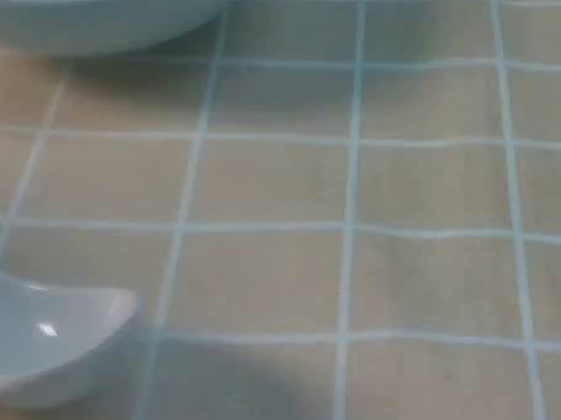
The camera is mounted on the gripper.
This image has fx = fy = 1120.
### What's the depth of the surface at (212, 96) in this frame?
368 mm

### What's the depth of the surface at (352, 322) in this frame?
296 mm

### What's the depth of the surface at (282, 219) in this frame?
325 mm

